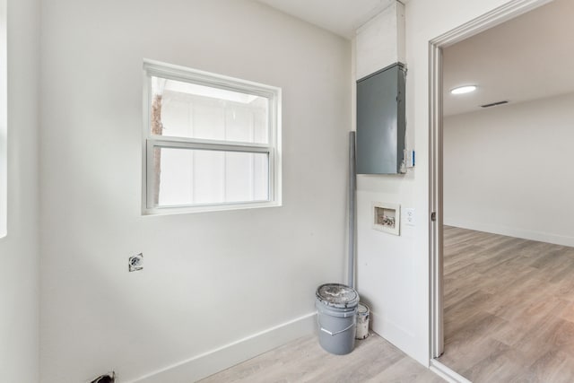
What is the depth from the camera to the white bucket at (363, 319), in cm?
199.6
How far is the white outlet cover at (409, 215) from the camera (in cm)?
179.7
